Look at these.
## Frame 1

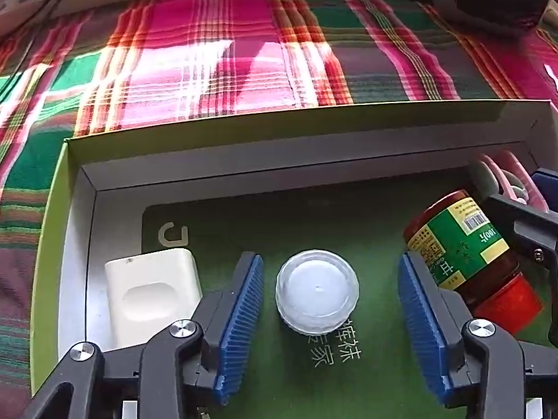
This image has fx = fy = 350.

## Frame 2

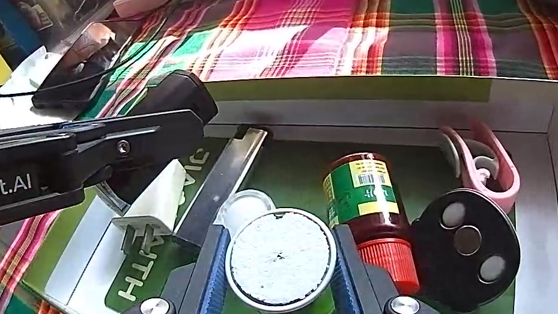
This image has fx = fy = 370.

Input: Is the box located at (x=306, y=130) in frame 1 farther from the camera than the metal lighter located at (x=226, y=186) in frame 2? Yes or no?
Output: No.
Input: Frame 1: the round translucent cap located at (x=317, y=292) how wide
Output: 0.028 m.
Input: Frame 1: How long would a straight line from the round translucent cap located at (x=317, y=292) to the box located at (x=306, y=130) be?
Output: 0.065 m.
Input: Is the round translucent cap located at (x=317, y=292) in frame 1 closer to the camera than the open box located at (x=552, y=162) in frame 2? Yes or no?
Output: Yes.
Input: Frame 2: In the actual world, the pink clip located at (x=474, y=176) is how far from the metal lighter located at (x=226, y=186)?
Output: 0.118 m.
